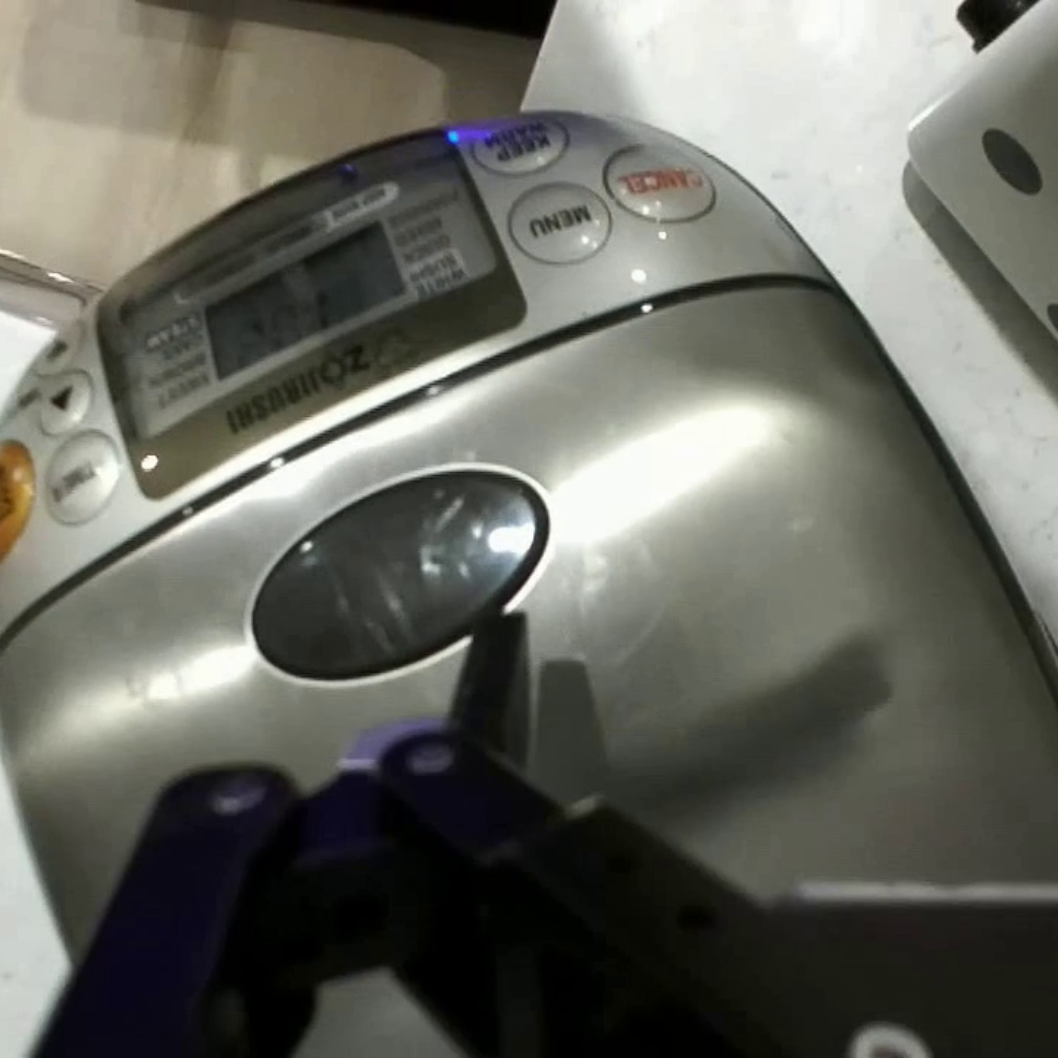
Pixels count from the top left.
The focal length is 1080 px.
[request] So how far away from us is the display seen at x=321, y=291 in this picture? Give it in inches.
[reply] Around 8.6 in
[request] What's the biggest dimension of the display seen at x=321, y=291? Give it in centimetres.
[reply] Around 4.1 cm
